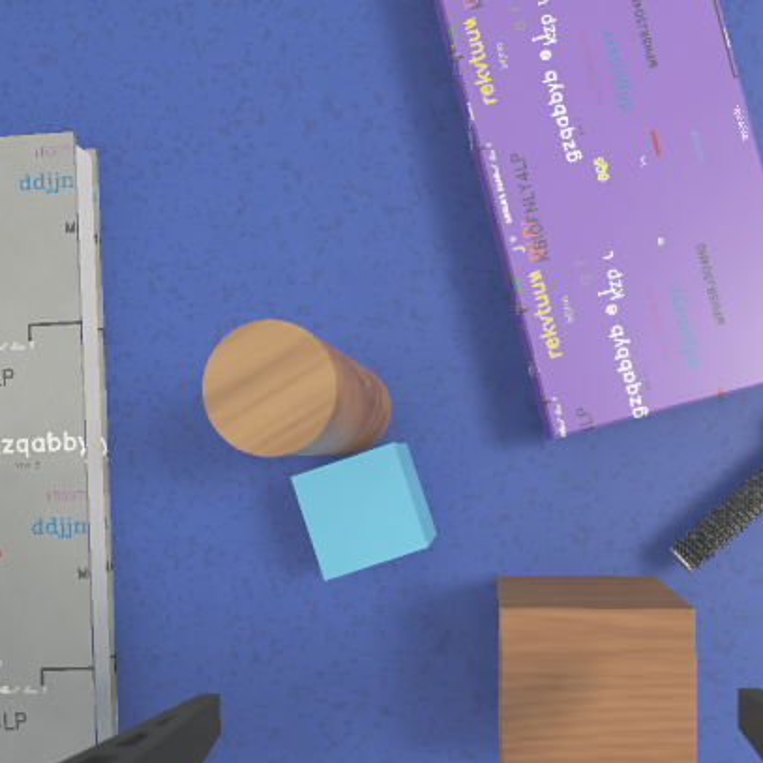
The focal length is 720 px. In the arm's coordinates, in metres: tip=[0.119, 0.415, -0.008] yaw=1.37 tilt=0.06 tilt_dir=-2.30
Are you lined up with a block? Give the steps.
Block: pixel (364, 510)
Where the gripper would land: (484, 605)
Gap right in the image ~ -0.030 m
Gap up in the image ~ 0.030 m
Image right, in the arm's axes = (cos(yaw), sin(yaw)) = (cos(1.37), sin(1.37)) = (0.199, 0.980)
Image up, in the arm's axes = (-sin(yaw), cos(yaw)) = (-0.980, 0.199)
Move = gap right * image right + gap up * image up = -0.030 * (0.199, 0.980) + 0.030 * (-0.980, 0.199) = (-0.035, -0.023) m
Goal = tip + move = (0.119, 0.415) + (-0.035, -0.023) = (0.084, 0.392) m
Distance to move = sqrt((-0.035)**2 + (-0.023)**2) = 0.042 m
Lined up (within 0.02 m)? 0.042 >= 0.02, so no
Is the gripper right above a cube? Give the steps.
Cube: pixel (597, 690)
Where the gripper would land: (484, 605)
Gap right in the image ~ 0.026 m
Gap up in the image ~ -0.010 m
Image right, in the arm's axes = (cos(yaw), sin(yaw)) = (cos(1.37), sin(1.37)) = (0.199, 0.980)
Image up, in the arm's axes = (-sin(yaw), cos(yaw)) = (-0.980, 0.199)
Move = gap right * image right + gap up * image up = 0.026 * (0.199, 0.980) + (-0.010) * (-0.980, 0.199) = (0.015, 0.023) m
Goal = tip + move = (0.119, 0.415) + (0.015, 0.023) = (0.134, 0.438) m
Distance to move = sqrt(0.015**2 + 0.023**2) = 0.027 m
Lined up (within 0.02 m)? 0.027 >= 0.02, so no
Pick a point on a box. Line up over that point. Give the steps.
Box: pixel (625, 203)
Where the gripper would land: (484, 605)
Gap right in the image ~ 0.037 m
Gap up in the image ~ 0.108 m
Image right, in the arm's axes = (cos(yaw), sin(yaw)) = (cos(1.37), sin(1.37)) = (0.199, 0.980)
Image up, in the arm's axes = (-sin(yaw), cos(yaw)) = (-0.980, 0.199)
Move = gap right * image right + gap up * image up = 0.037 * (0.199, 0.980) + 0.108 * (-0.980, 0.199) = (-0.098, 0.058) m
Goal = tip + move = (0.119, 0.415) + (-0.098, 0.058) = (0.021, 0.473) m
Distance to move = sqrt((-0.098)**2 + 0.058**2) = 0.114 m
Lined up before the move (within 0.02 m)? 0.114 >= 0.02, so no
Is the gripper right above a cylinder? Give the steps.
Cylinder: pixel (291, 394)
Where the gripper would land: (484, 605)
Gap right in the image ~ -0.036 m
Gap up in the image ~ 0.056 m
Image right, in the arm's axes = (cos(yaw), sin(yaw)) = (cos(1.37), sin(1.37)) = (0.199, 0.980)
Image up, in the arm's axes = (-sin(yaw), cos(yaw)) = (-0.980, 0.199)
Move = gap right * image right + gap up * image up = -0.036 * (0.199, 0.980) + 0.056 * (-0.980, 0.199) = (-0.062, -0.024) m
Goal = tip + move = (0.119, 0.415) + (-0.062, -0.024) = (0.057, 0.391) m
Distance to move = sqrt((-0.062)**2 + (-0.024)**2) = 0.066 m
Lined up (within 0.02 m)? 0.066 >= 0.02, so no
